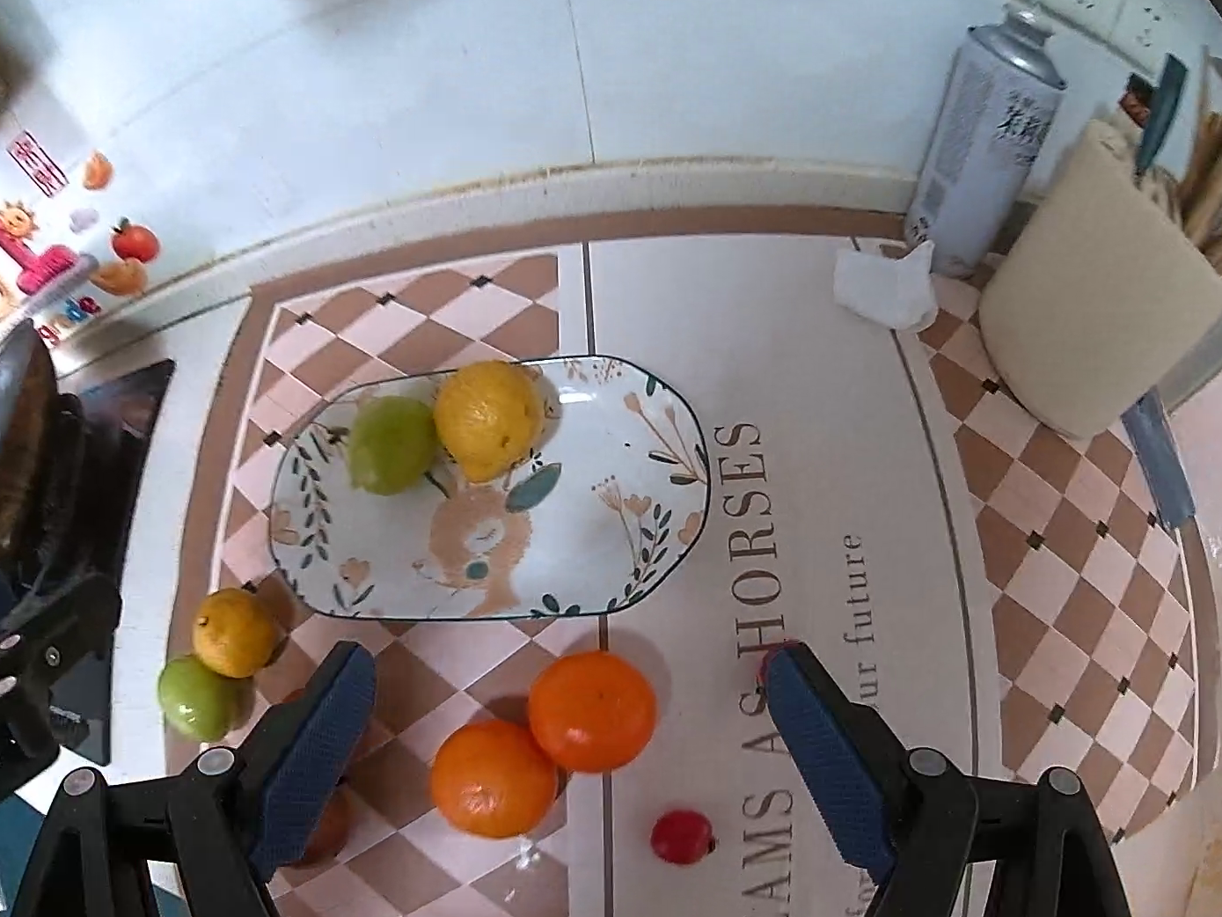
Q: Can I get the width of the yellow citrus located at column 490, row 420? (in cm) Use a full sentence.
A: The real width of the yellow citrus located at column 490, row 420 is roughly 6.2 cm.
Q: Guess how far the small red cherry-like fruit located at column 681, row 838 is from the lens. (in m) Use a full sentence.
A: The small red cherry-like fruit located at column 681, row 838 lies at roughly 0.229 m from the camera.
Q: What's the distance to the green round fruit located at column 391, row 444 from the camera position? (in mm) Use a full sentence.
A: The range from the camera to the green round fruit located at column 391, row 444 is 294 mm.
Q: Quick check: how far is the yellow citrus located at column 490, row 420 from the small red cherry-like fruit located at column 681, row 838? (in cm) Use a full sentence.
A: Taking depth into account, the yellow citrus located at column 490, row 420 and the small red cherry-like fruit located at column 681, row 838 are 23.7 cm apart.
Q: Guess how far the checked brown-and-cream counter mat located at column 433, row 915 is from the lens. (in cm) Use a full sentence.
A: The camera is separated from the checked brown-and-cream counter mat located at column 433, row 915 by 24.5 cm.
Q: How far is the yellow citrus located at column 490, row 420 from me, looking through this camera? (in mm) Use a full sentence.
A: Relative to the camera, the yellow citrus located at column 490, row 420 sits at a depth of 281 mm.
